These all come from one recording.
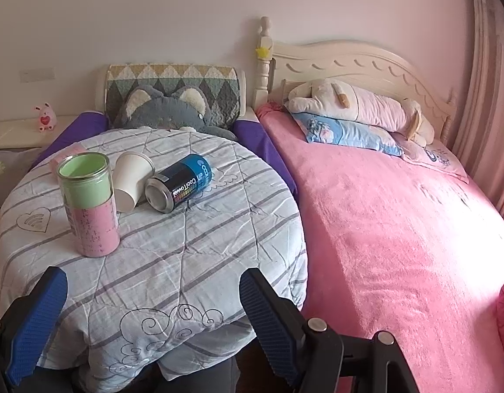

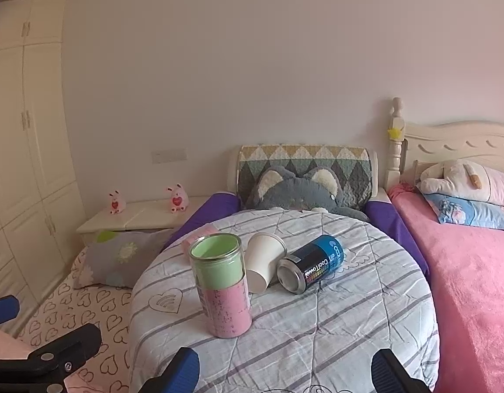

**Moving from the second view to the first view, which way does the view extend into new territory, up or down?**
Down

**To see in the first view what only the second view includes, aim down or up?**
Up

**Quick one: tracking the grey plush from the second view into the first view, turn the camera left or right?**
Left

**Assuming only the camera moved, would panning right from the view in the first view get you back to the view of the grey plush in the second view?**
No

